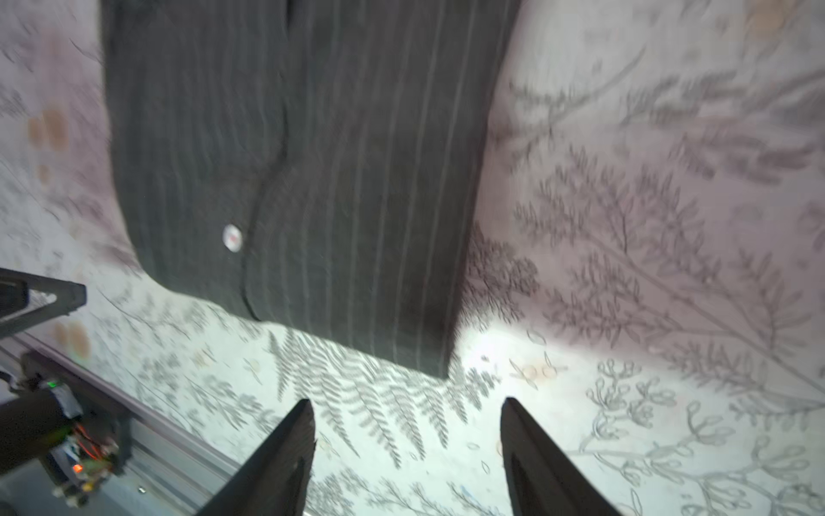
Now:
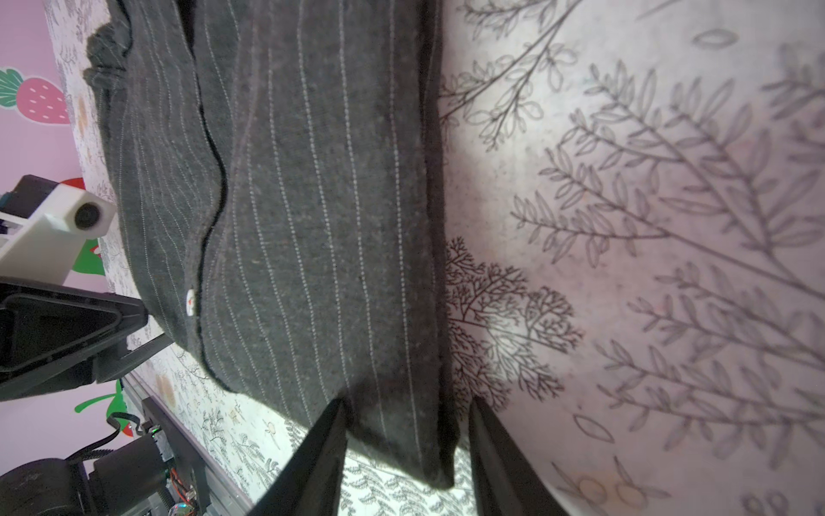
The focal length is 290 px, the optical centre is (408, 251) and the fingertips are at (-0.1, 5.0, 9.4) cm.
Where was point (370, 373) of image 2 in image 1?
[420, 299]
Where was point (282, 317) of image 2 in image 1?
[351, 256]
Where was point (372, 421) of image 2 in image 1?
[411, 332]
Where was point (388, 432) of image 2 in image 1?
[422, 338]
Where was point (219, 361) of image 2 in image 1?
[264, 290]
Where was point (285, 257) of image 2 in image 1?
[373, 215]
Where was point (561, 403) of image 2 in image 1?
[522, 325]
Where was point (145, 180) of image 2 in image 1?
[164, 112]
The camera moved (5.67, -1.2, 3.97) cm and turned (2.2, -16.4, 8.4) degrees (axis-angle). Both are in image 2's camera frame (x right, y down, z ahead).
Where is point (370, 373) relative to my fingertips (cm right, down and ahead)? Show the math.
Same point in image 1: (420, 299)
Lens distortion: small
With the camera's turn undone = (420, 299) rotated by (-2.2, 16.4, -8.4) degrees = (515, 305)
Disparity in x = 515 - 370 = 145 px
Pixels from centre = 515 - 408 = 107 px
Depth = (focal length * move right - pixels from centre * move ahead) / disparity = (290 * 5.67 - 107 * 3.97) / 145 = (1644.3 - 424.79) / 145 = 1219.51 / 145 = 8.4 cm
Right of the camera ~ -1.1 cm
Down from the camera ~ 3.3 cm
From the fingertips = (right, down, depth) - fingertips = (-1.1, 3.3, 8.4) - (-0.1, 5.0, 9.4) = (-1.0, -1.7, -1.0) cm
Between the fingers? no
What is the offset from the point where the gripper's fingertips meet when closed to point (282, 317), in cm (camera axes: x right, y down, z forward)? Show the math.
Same point in image 1: (351, 256)
Lens distortion: small
With the camera's turn undone = (351, 256) rotated by (-2.2, 16.4, -8.4) degrees = (437, 269)
Disparity in x = 437 - 282 = 155 px
Pixels from centre = 437 - 408 = 29 px
Depth = (focal length * move right - pixels from centre * move ahead) / disparity = (290 * 5.67 - 29 * 3.97) / 155 = (1644.3 - 115.13) / 155 = 1529.17 / 155 = 9.9 cm
Right of the camera = (x - centre x) * depth / focal length = (282 - 408) * 9.9 / 290 = -4.3 cm
Down from the camera = (y - centre y) * depth / focal length = (317 - 251) * 9.9 / 290 = 2.3 cm
From the fingertips = (right, down, depth) - fingertips = (-4.3, 2.3, 9.9) - (-0.1, 5.0, 9.4) = (-4.2, -2.7, 0.5) cm
Between the fingers? no
